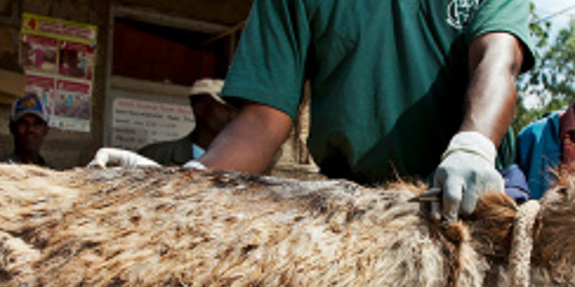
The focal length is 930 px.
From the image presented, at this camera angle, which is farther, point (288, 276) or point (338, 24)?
point (338, 24)

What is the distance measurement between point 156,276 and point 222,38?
641 centimetres

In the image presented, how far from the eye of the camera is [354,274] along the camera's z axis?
7.06 feet

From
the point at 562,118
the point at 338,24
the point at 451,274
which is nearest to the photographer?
the point at 451,274

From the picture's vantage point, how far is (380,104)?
2.81 meters

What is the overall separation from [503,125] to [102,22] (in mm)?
5918

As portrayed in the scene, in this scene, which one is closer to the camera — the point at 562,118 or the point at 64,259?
the point at 64,259

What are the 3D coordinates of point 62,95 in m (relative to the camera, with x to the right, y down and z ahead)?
(-1.83, -0.39, 7.86)

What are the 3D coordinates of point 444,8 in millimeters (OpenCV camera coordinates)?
(479, -412, 2851)

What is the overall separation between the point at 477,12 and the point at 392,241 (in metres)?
0.94

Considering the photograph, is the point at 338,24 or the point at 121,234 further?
the point at 338,24

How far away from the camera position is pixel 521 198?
2635 millimetres

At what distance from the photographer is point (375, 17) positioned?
2853 mm

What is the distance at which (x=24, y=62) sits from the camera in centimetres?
771

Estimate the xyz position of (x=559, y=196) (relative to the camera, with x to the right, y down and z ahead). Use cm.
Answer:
(68, 13, 227)

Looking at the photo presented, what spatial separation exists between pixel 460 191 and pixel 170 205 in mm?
738

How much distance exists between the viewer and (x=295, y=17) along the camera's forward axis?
9.75 ft

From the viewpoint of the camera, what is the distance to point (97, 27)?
7992 mm

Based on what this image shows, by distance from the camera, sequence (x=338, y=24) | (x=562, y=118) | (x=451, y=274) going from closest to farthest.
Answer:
1. (x=451, y=274)
2. (x=338, y=24)
3. (x=562, y=118)

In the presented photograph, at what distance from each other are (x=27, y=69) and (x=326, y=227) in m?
5.92

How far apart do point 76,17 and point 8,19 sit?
0.54 metres

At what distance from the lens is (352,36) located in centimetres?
285

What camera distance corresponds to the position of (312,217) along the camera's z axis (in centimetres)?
231
